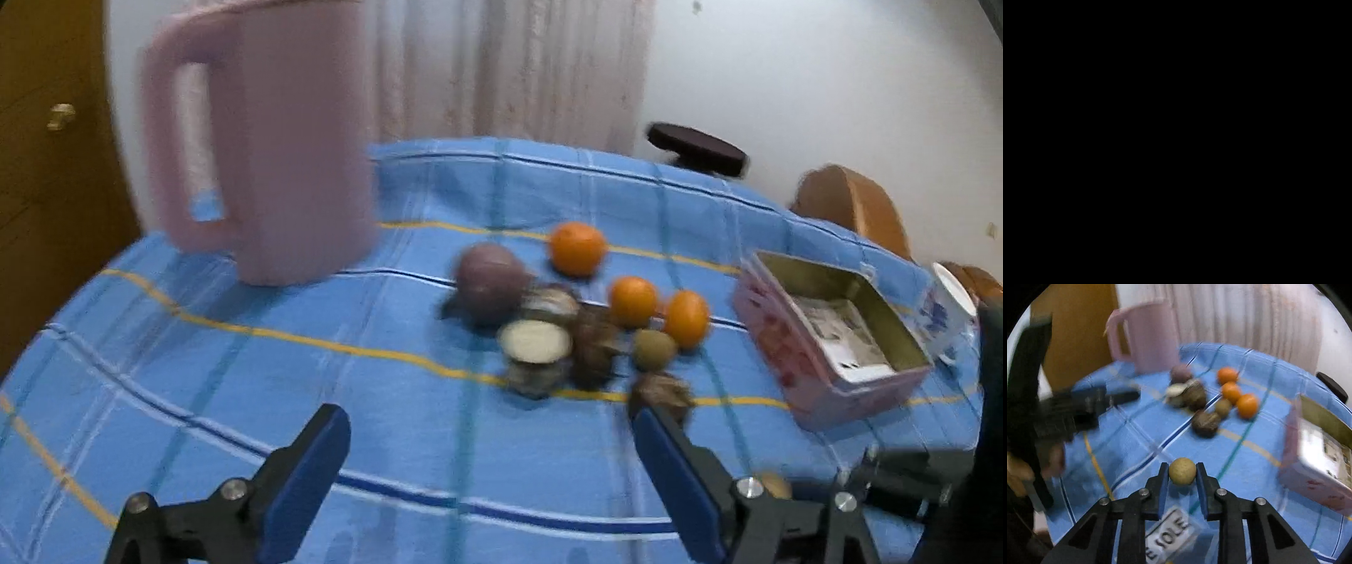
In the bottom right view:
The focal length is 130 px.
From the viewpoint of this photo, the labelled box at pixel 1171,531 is 3.7 inches away.
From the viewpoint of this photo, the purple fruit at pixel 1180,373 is 8.6 inches away.
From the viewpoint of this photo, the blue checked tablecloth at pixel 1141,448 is 6.5 inches away.
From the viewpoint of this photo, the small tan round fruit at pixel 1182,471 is 4.2 inches away.
